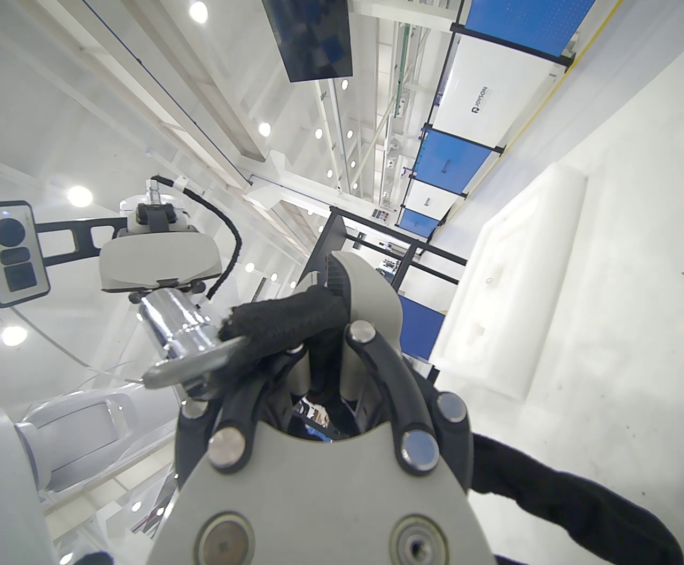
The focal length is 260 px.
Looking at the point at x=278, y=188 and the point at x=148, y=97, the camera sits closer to the point at x=148, y=97.
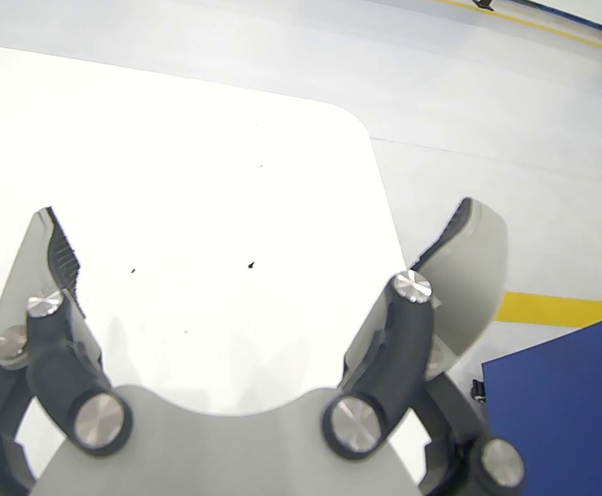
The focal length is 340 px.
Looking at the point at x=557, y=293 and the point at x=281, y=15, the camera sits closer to the point at x=557, y=293.
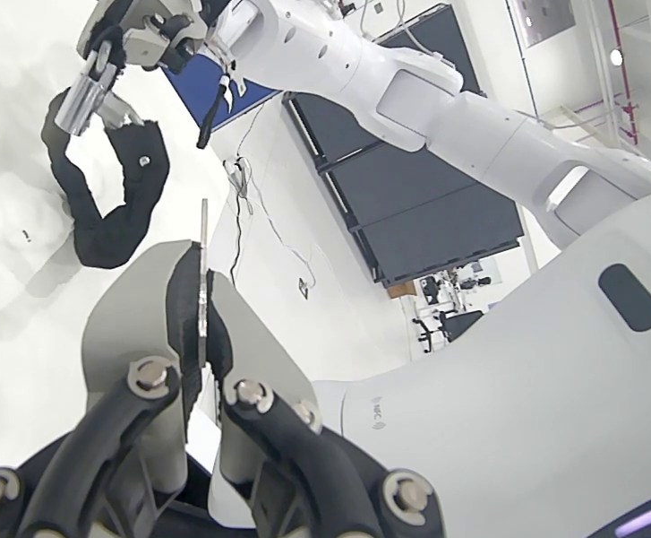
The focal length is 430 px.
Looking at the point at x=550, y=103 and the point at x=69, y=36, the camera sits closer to the point at x=69, y=36.
